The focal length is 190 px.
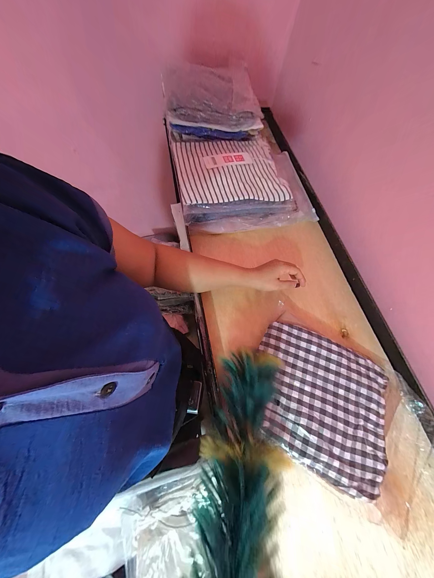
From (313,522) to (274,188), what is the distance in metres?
0.674

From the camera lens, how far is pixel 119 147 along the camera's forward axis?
0.821 m

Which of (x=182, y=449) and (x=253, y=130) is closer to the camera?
(x=253, y=130)

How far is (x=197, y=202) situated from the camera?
0.472 metres

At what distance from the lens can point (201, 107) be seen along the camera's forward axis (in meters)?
0.497

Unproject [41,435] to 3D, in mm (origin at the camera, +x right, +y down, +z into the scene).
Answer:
(-141, 117, 154)

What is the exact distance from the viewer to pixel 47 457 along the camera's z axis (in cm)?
15.8

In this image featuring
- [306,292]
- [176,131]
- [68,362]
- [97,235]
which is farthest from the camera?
[176,131]

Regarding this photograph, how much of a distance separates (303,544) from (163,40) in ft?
3.398

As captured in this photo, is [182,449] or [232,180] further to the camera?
[182,449]

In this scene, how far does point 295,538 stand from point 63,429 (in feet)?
1.374

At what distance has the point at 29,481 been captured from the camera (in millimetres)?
150

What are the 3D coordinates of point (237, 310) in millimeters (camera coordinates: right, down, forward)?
(48, 52, 461)

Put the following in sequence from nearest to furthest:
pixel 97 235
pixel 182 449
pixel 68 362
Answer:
pixel 68 362 < pixel 97 235 < pixel 182 449

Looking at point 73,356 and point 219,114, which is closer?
point 73,356

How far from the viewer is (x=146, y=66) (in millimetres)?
547

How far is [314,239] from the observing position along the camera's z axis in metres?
0.551

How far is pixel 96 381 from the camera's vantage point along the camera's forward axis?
18.1cm

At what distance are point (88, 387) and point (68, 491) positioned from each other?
0.085 m

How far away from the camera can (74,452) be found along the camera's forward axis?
172mm

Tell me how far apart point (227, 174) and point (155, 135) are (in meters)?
0.475

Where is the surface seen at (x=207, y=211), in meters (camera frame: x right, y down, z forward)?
(-0.024, -0.191, 0.477)

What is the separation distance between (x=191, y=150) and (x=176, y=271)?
0.379 m
